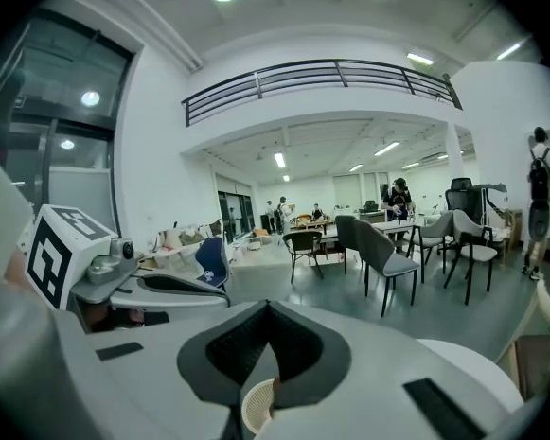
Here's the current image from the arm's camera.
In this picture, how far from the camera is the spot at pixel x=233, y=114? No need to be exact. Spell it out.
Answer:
Seven feet.
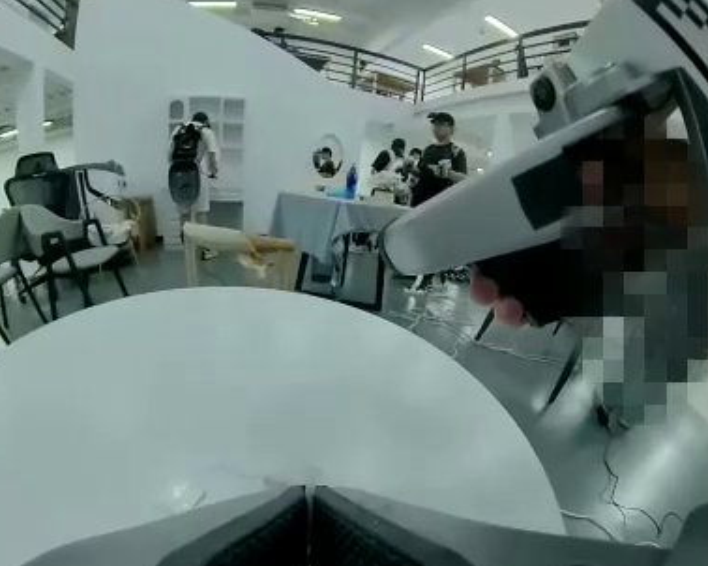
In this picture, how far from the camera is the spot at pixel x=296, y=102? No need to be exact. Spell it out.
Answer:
Thirteen feet.
